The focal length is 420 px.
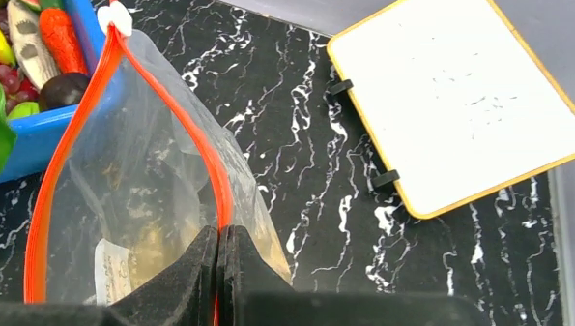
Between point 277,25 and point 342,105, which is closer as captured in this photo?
point 342,105

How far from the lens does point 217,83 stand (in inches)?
23.18

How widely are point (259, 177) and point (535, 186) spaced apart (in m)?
0.401

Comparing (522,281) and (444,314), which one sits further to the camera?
(522,281)

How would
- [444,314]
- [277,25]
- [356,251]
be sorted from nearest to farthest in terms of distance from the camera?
[444,314] → [356,251] → [277,25]

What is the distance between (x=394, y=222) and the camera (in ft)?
1.781

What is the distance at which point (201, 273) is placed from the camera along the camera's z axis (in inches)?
3.82

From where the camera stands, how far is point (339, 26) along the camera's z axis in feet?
2.296

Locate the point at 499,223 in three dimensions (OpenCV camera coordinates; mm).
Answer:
(278, 81, 581)

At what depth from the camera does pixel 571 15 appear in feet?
2.031

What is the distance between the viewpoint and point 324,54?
26.33 inches

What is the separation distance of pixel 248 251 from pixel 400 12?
579mm

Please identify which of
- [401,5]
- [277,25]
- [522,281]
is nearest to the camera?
[522,281]

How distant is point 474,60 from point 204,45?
364 millimetres

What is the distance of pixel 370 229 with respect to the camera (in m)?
0.528

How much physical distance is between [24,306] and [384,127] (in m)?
0.563

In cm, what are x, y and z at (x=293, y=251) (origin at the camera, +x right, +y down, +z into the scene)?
(0.6, 10.4, 48.7)

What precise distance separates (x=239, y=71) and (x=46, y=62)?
25.6 centimetres

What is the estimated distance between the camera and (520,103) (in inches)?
20.66

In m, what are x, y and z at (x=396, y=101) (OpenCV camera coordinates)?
(0.142, -0.081, 0.576)

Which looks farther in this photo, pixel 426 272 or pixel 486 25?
pixel 486 25

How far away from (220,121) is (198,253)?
0.459m

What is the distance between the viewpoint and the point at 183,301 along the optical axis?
0.249 ft
